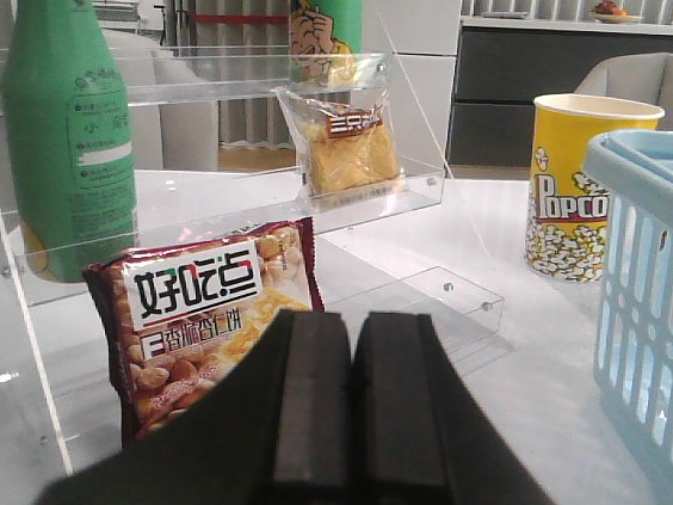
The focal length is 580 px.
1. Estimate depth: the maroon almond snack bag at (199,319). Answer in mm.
345
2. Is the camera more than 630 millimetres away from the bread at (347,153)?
No.
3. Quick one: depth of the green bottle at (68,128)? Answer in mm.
320
